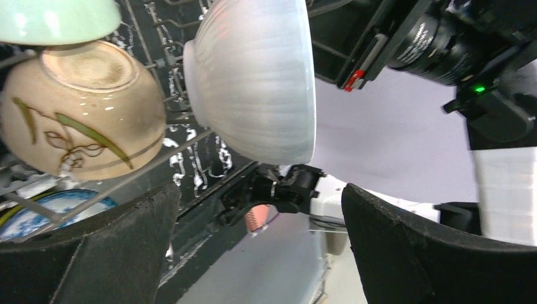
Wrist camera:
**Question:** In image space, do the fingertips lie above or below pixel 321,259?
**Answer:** above

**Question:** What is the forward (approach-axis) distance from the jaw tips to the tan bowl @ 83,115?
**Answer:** 0.050 m

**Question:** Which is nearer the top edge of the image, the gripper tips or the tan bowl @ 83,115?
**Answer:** the tan bowl @ 83,115

